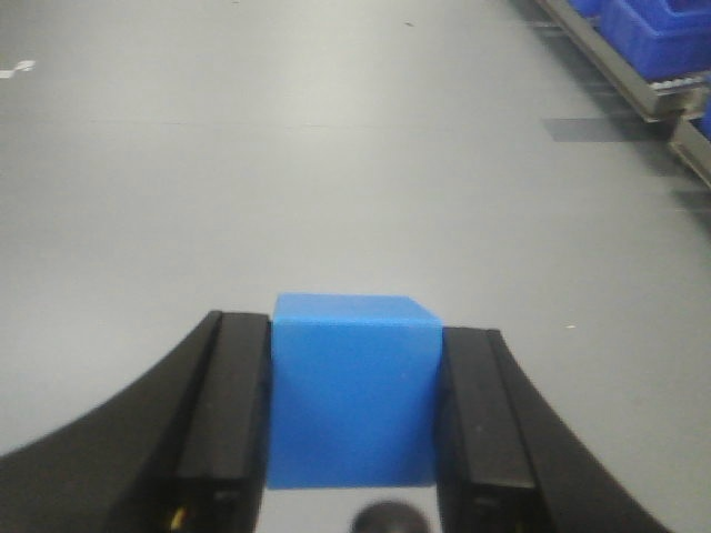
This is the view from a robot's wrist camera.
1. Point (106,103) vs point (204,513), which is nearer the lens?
Point (204,513) is closer to the camera.
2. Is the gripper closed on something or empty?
Closed on something
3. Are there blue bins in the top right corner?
Yes, blue bins are partly visible in the top right corner.
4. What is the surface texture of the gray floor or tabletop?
Mostly smooth and plain, with a faint straight line
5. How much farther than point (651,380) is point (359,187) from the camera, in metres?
Around 0.398 meters, I think.
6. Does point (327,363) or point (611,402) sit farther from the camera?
It's point (611,402).
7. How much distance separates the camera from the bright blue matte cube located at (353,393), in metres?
0.111 meters from the camera.
